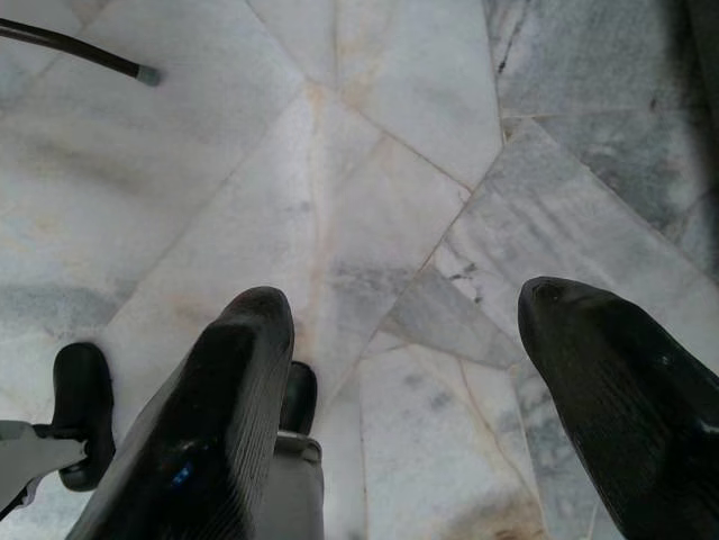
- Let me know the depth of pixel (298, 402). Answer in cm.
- Somewhere near 63.6 cm.
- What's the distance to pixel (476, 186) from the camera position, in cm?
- Close to 70.9 cm.
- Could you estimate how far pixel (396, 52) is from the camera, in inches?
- 28.7 in from the camera.
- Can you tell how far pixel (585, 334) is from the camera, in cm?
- Somewhere near 7.4 cm.
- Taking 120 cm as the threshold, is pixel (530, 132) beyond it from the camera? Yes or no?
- no
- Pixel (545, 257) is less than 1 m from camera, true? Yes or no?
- yes
